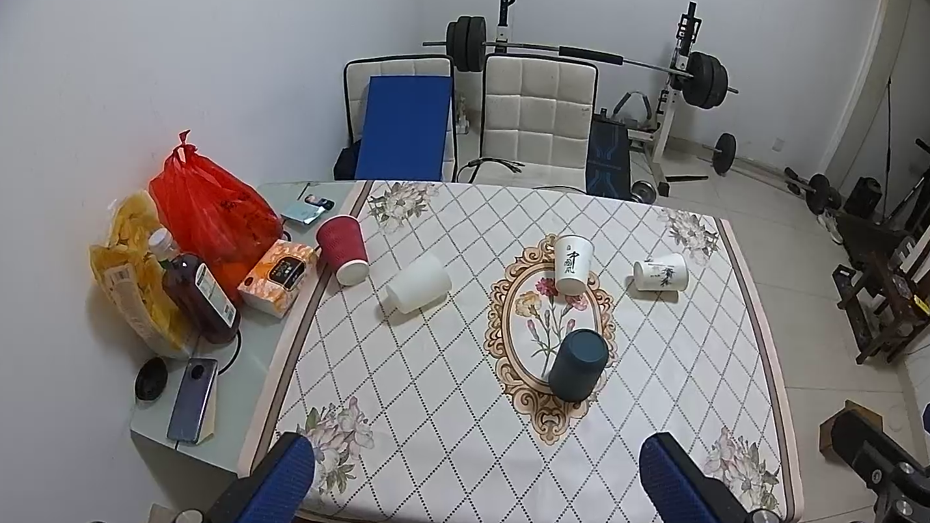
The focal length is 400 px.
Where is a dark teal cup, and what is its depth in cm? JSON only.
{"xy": [576, 356], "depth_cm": 48.8}
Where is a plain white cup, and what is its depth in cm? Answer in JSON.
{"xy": [418, 283], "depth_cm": 63.3}
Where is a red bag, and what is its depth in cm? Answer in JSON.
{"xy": [211, 207], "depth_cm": 58.8}
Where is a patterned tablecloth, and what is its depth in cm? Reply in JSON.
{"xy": [445, 396], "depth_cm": 57.0}
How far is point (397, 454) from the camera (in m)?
0.519
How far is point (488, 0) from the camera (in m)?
1.737
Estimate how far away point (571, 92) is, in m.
1.201
